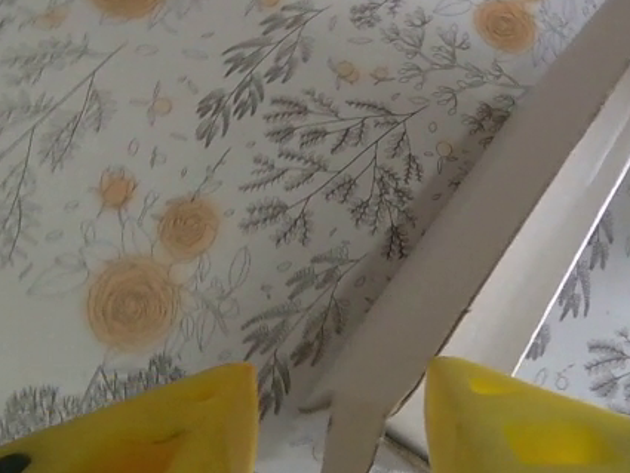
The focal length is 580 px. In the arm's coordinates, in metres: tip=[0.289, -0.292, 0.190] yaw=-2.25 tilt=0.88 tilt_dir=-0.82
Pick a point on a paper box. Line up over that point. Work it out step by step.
Paper box: at (519, 264)
Going straight down, the gripper lands at: (273, 417)
Gap right in the picture ≈ 0.050 m
Gap up in the picture ≈ 0.032 m
Picture right, in the arm's axes = (cos(yaw), sin(yaw)) = (cos(-2.25), sin(-2.25)) = (-0.628, -0.778)
Picture up, in the arm's axes = (-sin(yaw), cos(yaw)) = (0.778, -0.628)
Move = gap right * picture right + gap up * picture up = 0.050 * (-0.628, -0.778) + 0.032 * (0.778, -0.628) = (-0.007, -0.059) m
New position = tip + move = (0.289, -0.292) + (-0.007, -0.059) = (0.282, -0.351) m
Distance to move = sqrt((-0.007)^2 + (-0.059)^2) = 0.059 m
Lined up to begin with (within 0.02 m)? 0.059 >= 0.02, so no
